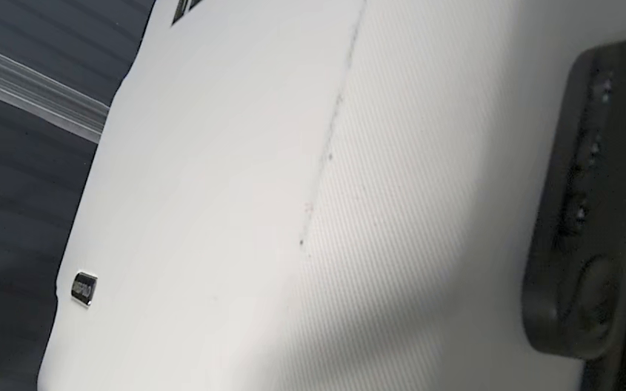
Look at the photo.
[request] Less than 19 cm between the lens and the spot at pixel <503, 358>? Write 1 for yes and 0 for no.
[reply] 1
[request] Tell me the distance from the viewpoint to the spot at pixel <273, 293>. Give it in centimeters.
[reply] 13.2 cm
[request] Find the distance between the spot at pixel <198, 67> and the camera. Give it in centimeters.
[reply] 24.8 cm
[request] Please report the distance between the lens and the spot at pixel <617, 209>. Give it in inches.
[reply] 5.1 in
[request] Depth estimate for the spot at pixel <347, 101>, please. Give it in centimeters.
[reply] 14.0 cm
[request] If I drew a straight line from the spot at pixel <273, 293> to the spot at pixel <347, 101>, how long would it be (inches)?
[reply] 2.1 in
